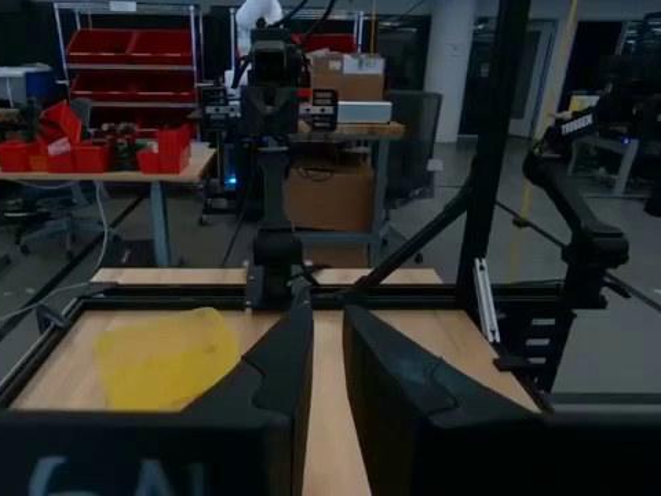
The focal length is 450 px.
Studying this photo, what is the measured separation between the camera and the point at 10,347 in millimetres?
1967

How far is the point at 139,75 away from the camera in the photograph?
367.8 cm

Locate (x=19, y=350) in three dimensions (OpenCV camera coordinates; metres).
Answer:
(-1.452, 0.480, 1.950)

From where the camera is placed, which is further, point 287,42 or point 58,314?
point 58,314

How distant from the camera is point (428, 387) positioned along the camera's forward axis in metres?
0.067

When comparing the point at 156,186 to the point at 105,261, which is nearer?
the point at 156,186

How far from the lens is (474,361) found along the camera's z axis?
729 mm

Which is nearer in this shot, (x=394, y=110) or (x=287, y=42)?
(x=287, y=42)

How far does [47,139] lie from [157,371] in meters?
1.926

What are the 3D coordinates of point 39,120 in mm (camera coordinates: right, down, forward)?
(-1418, -621, 2049)

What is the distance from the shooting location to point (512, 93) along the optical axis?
73.1 cm

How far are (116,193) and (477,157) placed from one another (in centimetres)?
396.6

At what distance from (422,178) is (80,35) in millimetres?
3074

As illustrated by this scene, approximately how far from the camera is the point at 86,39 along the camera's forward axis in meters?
3.601

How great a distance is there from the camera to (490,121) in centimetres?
74.3

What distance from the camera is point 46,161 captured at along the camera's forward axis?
6.431ft

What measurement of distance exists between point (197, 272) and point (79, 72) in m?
3.598

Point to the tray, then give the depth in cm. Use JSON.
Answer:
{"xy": [167, 354], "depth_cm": 65.3}
